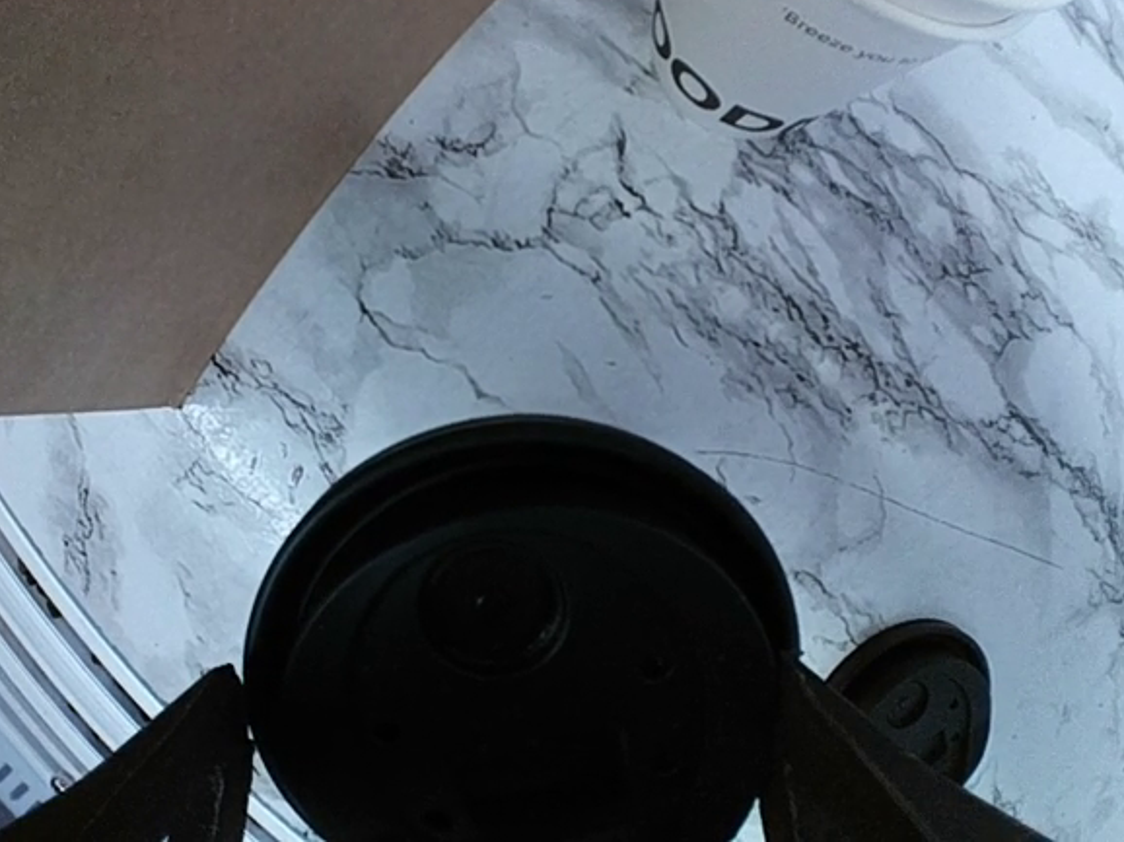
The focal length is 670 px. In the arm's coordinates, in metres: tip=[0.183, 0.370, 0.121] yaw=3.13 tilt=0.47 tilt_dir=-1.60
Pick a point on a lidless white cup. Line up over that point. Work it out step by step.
Lidless white cup: pixel (792, 10)
Going straight down, the gripper lands at: (505, 709)
Offset right in the picture ≈ 0.060 m
Offset up in the picture ≈ 0.125 m
Picture right, in the arm's axes = (cos(yaw), sin(yaw)) = (cos(3.13), sin(3.13)) = (-1.000, 0.012)
Picture up, in the arm's axes = (-sin(yaw), cos(yaw)) = (-0.012, -1.000)
Move = offset right × picture right + offset up × picture up = 0.060 × (-1.000, 0.012) + 0.125 × (-0.012, -1.000) = (-0.061, -0.124) m
Target = tip + move = (0.183, 0.370) + (-0.061, -0.124) = (0.122, 0.246) m
Length of the move = √((-0.061)² + (-0.124)²) = 0.138 m
Lined up to begin with (within 0.02 m)? 0.138 ≥ 0.02, so no
